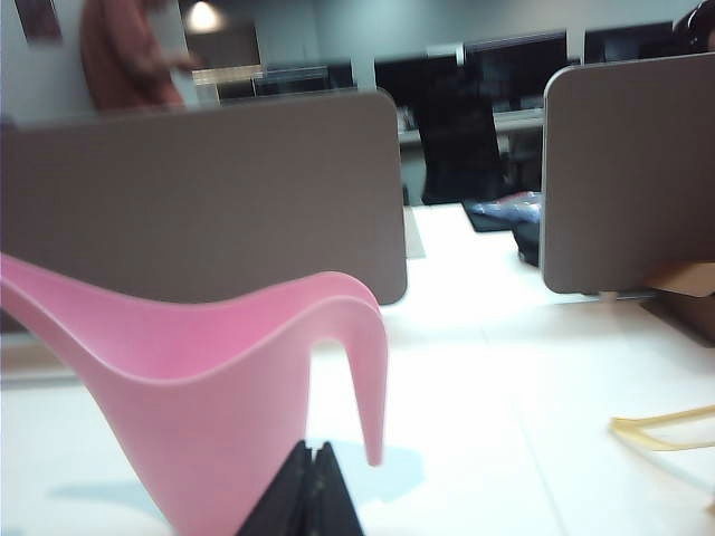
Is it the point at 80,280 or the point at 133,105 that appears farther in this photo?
the point at 133,105

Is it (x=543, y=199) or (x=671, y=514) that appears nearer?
(x=671, y=514)

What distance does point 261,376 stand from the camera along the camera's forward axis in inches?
13.11

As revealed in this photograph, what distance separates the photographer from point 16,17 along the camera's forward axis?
5.110ft

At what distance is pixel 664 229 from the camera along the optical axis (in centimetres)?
71.0

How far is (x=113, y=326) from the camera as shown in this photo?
1.178 feet

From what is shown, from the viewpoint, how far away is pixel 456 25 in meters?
4.833

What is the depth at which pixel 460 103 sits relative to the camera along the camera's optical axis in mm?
2765

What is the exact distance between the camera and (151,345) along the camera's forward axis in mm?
368

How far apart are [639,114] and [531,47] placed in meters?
3.176

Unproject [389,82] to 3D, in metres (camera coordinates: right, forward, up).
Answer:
(0.174, 3.470, 1.257)

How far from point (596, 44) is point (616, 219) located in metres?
3.580

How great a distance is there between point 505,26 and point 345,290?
4955 mm

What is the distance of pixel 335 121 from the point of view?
0.679 metres

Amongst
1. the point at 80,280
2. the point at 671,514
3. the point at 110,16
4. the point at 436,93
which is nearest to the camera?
the point at 671,514

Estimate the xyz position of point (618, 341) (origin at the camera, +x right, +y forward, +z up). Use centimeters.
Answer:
(33.4, 67.1, -9.8)

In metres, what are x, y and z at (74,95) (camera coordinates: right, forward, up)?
(-1.022, 1.802, 0.604)

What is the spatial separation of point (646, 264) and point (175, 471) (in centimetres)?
67.5

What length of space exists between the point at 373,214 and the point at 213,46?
5.637m

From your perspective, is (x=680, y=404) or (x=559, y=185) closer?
(x=680, y=404)

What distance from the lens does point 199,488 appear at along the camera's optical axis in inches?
13.90

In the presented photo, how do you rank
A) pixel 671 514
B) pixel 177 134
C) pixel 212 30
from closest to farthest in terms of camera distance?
pixel 671 514 → pixel 177 134 → pixel 212 30

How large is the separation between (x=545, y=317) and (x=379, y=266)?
0.842 feet
